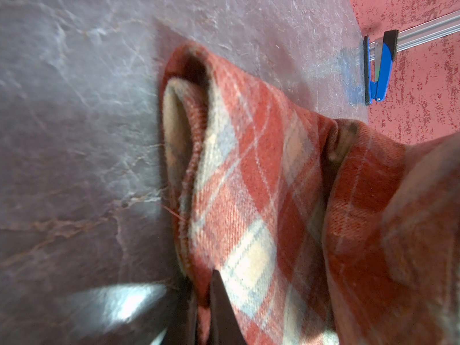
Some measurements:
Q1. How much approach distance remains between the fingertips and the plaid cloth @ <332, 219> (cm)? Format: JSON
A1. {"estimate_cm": 4.9}

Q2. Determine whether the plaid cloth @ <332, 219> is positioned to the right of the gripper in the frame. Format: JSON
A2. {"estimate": true}

